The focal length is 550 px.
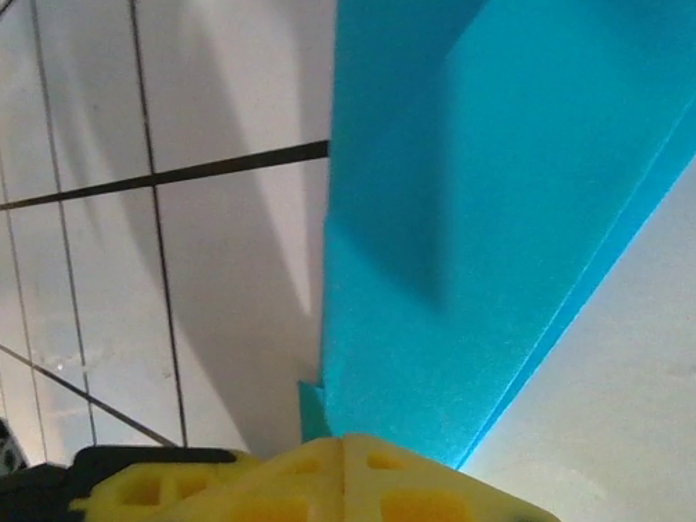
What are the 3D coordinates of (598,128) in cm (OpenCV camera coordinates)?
(3.6, -1.9, 7.9)

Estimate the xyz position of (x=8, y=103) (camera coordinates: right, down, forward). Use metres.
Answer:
(-0.187, -0.087, 0.293)

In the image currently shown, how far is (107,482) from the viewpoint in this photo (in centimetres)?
12.5

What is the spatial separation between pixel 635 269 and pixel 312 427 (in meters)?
0.087

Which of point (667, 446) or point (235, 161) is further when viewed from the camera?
point (235, 161)

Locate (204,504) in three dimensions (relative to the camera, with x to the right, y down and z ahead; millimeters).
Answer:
(-18, 31, 68)

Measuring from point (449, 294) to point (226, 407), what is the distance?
100 mm

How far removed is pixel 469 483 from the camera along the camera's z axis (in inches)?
2.88

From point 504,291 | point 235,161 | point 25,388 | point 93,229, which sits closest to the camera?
point 504,291

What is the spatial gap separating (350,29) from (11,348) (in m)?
0.368

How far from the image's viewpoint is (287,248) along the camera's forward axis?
5.49 inches

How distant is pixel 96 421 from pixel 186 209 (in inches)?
5.96

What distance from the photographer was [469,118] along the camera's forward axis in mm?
92

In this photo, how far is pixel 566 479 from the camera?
0.310 ft

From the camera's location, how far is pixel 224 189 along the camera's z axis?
0.156 m

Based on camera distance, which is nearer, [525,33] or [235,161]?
[525,33]

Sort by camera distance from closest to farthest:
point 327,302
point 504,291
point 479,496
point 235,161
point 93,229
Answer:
1. point 479,496
2. point 504,291
3. point 327,302
4. point 235,161
5. point 93,229

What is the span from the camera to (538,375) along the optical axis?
0.096m

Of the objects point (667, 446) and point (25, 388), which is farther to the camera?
point (25, 388)

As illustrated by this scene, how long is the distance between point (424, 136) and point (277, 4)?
0.189 ft

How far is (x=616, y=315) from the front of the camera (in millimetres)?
85

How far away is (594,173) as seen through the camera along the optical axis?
81 mm

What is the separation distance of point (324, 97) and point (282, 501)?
85 mm
